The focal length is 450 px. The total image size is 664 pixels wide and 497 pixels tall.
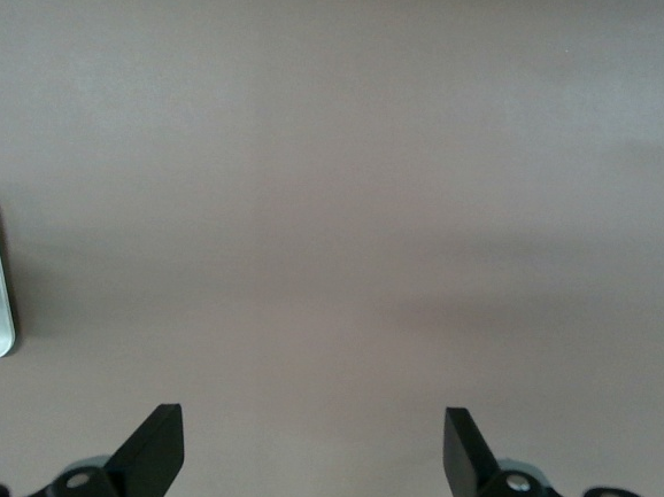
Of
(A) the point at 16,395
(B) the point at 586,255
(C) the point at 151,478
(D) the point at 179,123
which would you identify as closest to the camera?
(C) the point at 151,478

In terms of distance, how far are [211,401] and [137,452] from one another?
51.1 centimetres

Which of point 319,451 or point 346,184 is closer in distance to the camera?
point 346,184

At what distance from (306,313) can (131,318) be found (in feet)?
0.728

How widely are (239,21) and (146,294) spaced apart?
34.2cm

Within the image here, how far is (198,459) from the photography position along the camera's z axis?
616 mm

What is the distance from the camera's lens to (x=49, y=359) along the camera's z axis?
58.3 cm

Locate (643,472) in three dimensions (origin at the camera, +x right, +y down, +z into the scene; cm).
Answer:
(45.7, 32.8, 62.4)

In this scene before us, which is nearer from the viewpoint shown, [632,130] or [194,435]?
[632,130]

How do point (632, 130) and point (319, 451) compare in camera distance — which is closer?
point (632, 130)

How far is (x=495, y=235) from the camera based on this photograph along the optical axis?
1.795 feet

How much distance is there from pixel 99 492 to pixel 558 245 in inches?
22.24

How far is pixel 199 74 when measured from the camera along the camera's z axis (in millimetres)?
507

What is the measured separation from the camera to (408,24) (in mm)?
495

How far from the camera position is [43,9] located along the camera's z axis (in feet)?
1.619

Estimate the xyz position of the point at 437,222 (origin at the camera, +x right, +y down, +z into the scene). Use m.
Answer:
(0.129, -0.032, 0.544)

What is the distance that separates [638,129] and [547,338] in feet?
0.922

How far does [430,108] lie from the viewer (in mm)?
514

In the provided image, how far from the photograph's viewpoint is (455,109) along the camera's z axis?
51.5 centimetres

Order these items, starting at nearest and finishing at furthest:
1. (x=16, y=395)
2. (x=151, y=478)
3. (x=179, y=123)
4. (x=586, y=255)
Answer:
(x=151, y=478), (x=179, y=123), (x=586, y=255), (x=16, y=395)

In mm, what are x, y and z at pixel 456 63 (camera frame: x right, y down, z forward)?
(142, -211, 504)

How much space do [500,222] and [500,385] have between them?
0.225 metres

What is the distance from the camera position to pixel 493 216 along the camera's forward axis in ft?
1.777
